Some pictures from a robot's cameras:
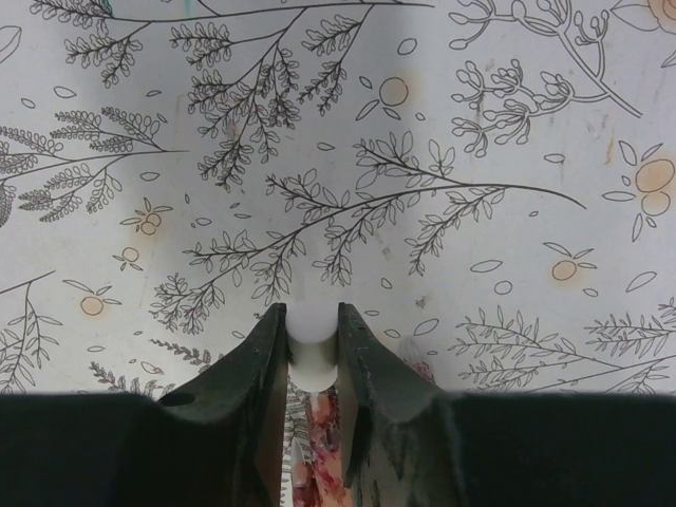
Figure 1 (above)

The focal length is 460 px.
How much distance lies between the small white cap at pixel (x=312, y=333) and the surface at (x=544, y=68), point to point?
~11.0 centimeters
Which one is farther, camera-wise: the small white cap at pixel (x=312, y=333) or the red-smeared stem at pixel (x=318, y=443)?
the red-smeared stem
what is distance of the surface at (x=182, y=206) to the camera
~15.7 centimeters
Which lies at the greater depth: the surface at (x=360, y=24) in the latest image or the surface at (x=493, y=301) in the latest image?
the surface at (x=493, y=301) in the latest image
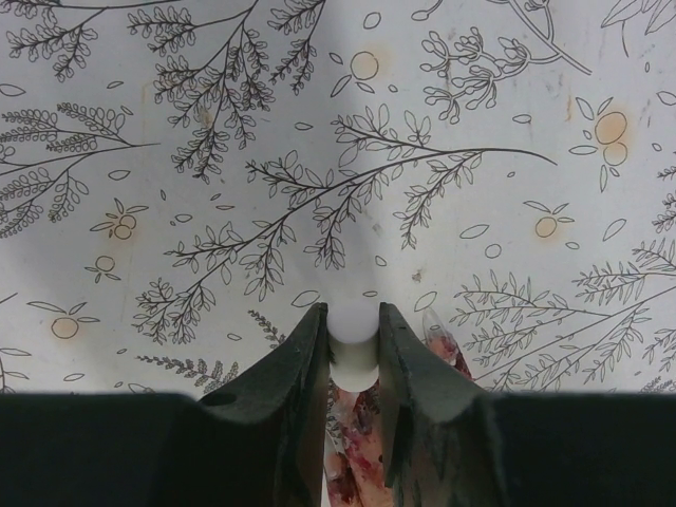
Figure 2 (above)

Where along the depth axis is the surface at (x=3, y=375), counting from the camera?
~16.1 centimeters
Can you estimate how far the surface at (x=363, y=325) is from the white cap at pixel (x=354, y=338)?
~0.5 centimeters
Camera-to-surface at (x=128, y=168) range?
~14.8 centimeters
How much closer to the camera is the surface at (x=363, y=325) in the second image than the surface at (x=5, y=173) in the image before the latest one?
2.4 centimeters
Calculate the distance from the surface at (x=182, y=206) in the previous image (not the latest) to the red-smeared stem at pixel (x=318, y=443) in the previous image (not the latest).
~10.1 centimeters
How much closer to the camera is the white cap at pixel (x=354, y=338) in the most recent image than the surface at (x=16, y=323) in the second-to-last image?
4.5 centimeters
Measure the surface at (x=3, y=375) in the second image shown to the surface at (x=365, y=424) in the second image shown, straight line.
~12.7 centimeters
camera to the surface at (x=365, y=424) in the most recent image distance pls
~16.3 centimeters
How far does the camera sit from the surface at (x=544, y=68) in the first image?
~14.7 centimeters
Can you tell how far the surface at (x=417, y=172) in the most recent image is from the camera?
~15.9 centimeters
